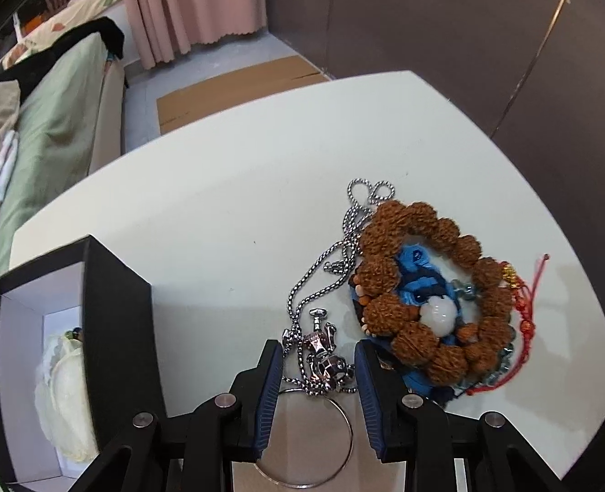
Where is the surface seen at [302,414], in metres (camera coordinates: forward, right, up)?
(0.110, -0.001, -0.075)

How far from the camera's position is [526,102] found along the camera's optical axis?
0.356 meters

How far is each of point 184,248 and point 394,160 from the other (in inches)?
5.69

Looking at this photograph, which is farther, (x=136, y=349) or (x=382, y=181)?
(x=382, y=181)

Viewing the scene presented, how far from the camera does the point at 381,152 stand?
7.10 inches

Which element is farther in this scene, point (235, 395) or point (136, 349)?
point (136, 349)

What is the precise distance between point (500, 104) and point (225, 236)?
1.969ft

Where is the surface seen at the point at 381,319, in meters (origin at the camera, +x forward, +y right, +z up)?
(0.104, 0.031, -0.029)

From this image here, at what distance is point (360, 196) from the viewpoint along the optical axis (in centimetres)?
16.3

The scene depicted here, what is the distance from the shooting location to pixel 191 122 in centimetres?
88.8

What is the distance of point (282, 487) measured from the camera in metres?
0.092

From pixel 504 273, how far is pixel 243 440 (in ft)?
0.466

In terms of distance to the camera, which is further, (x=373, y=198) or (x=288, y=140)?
(x=288, y=140)

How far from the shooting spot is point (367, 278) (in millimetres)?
114

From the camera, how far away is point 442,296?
0.111 metres

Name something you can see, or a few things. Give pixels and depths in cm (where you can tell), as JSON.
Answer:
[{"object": "bed", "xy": [55, 109]}, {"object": "open black box", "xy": [64, 369]}, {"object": "metal pendant", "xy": [326, 359], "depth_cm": 11.8}, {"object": "thin silver ring", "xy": [310, 440]}, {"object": "white table", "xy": [223, 214], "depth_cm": 16.0}, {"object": "red cord bracelet", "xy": [524, 304]}]

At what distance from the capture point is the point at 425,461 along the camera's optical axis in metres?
0.046

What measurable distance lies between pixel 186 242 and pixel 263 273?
5.1 centimetres
